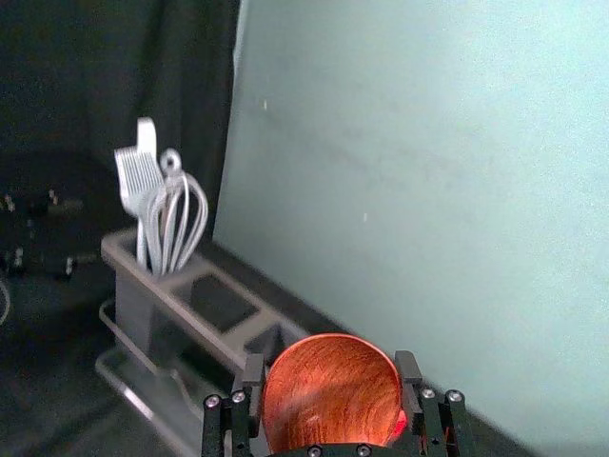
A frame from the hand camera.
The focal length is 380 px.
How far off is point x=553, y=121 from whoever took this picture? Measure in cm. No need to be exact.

59

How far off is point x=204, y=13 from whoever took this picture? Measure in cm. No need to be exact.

79

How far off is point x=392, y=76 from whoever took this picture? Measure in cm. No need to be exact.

70

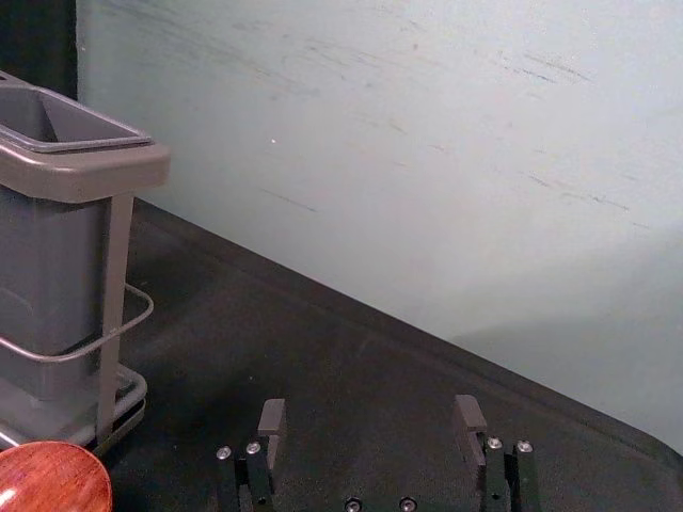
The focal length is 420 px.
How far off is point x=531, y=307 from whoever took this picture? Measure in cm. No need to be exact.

69

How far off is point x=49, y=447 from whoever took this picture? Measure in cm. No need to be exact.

18

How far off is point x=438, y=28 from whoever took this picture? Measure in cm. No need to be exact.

59

